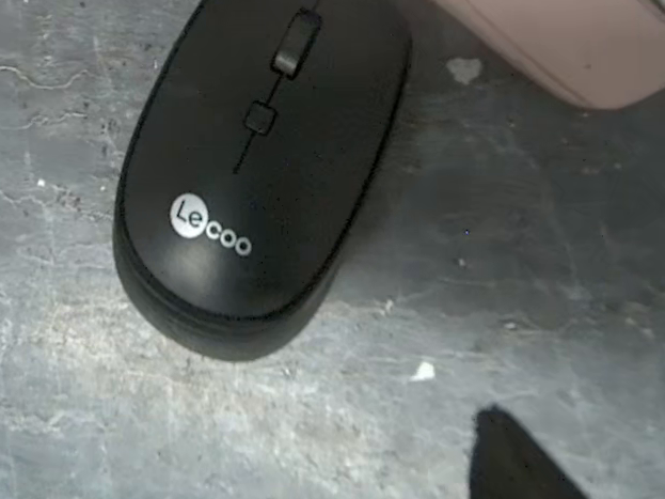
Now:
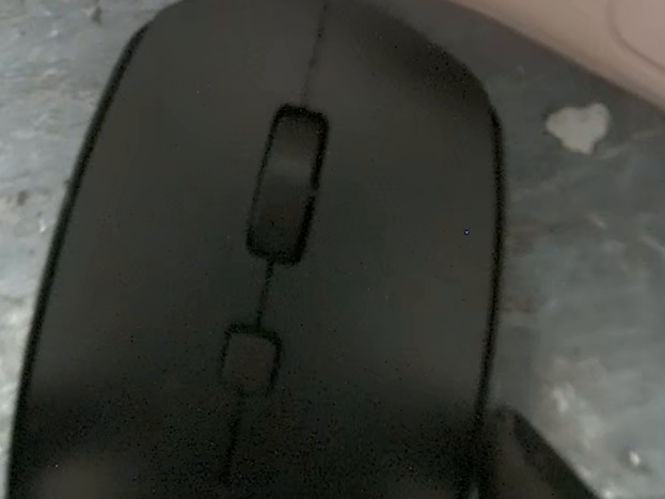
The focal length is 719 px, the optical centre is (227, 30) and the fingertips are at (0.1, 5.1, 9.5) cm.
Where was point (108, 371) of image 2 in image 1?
[189, 112]
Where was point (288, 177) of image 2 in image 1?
[296, 41]
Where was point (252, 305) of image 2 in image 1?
[266, 94]
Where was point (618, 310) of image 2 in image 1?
[467, 176]
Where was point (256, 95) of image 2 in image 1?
[288, 1]
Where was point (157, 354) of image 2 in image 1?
[214, 109]
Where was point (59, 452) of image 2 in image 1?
[155, 146]
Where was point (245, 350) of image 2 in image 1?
[258, 112]
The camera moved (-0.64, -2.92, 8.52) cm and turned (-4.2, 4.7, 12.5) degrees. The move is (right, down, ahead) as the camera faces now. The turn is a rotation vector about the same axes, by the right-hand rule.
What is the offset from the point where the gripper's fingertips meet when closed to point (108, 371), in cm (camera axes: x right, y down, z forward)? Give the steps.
In image 1: (189, 112)
Lens distortion: small
Corrected for the turn = (189, 112) rotated by (4.2, -4.7, -12.5) degrees = (143, 72)
Shift in y = 72 - 371 = -299 px
Pixels from centre = 72 - 30 = 42 px
Depth = (focal length · move down - pixels from centre · move ahead) / shift = (719 · (-2.92) - 42 · 8.52) / (-299) = (-2099.48 - 357.84) / (-299) = -2457.32 / (-299) = 8.2 cm
Right of the camera ≈ -1.4 cm
Down from the camera ≈ 3.6 cm
Offset = (right, down, depth) - fingertips = (-1.4, 3.6, 8.2) - (0.1, 5.1, 9.5) = (-1.5, -1.5, -1.3) cm
If I closed now, would that point be between the fingertips? no
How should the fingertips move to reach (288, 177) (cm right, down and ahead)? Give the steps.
In image 1: (296, 41)
Lens distortion: small
Corrected for the turn = (296, 41) rotated by (4.2, -4.7, -12.5) degrees = (232, -20)
Shift in y = -20 - 177 = -197 px
Pixels from centre = -20 - 30 = -50 px
Depth = (focal length · move down - pixels from centre · move ahead) / shift = (719 · (-2.92) - (-50) · 8.52) / (-197) = (-2099.48 - (-426)) / (-197) = -1673.48 / (-197) = 8.5 cm
Right of the camera = (x - centre x) · depth / focal length = (288 - 227) · 8.5 / 719 = 0.7 cm
Down from the camera = (y - centre y) · depth / focal length = (177 - 30) · 8.5 / 719 = 1.7 cm
Offset = (right, down, depth) - fingertips = (0.7, 1.7, 8.5) - (0.1, 5.1, 9.5) = (0.6, -3.4, -1.0) cm
If I closed now, would that point be between the fingertips? no
